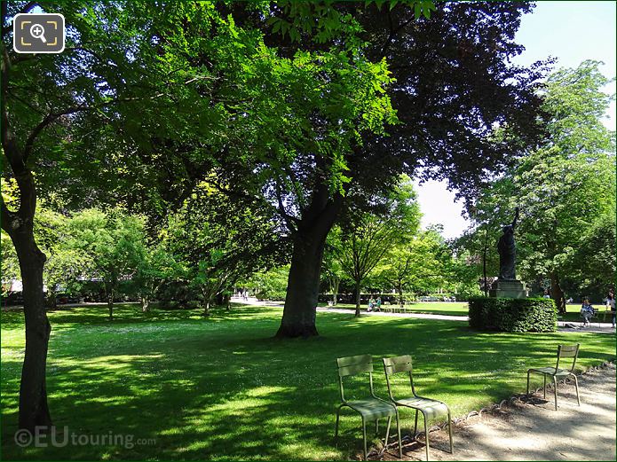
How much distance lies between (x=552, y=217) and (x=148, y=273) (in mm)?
27960

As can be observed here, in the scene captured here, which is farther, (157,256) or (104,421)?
(157,256)

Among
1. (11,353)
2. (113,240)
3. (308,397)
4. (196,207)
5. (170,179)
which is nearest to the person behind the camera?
(308,397)

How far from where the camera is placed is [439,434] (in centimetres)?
562

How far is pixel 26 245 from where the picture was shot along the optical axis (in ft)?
19.5

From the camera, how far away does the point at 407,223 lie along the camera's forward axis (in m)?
29.0

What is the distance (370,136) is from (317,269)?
6.19 meters

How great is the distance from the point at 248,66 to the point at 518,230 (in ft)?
100

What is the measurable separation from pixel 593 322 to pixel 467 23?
2364 cm

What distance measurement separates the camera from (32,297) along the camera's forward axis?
590cm

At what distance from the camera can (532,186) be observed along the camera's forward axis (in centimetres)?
3022

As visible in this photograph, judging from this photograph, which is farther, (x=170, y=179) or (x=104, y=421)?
(x=170, y=179)

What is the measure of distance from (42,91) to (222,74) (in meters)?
2.97

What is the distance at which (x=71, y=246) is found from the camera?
23297 millimetres

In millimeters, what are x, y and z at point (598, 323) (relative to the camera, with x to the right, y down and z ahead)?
(18869, 6001, 26453)

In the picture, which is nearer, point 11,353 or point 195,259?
point 11,353

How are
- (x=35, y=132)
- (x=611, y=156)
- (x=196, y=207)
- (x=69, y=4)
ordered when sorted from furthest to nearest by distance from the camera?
(x=611, y=156), (x=196, y=207), (x=35, y=132), (x=69, y=4)

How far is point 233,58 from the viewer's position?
19.4ft

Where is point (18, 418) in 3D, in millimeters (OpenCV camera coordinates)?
(-4586, 2973, 6430)

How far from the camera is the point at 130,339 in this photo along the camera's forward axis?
17.9 metres

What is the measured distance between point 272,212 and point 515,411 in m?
11.3

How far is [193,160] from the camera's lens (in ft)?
33.9

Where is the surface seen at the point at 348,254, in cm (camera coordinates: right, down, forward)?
(305, 176, 3109)
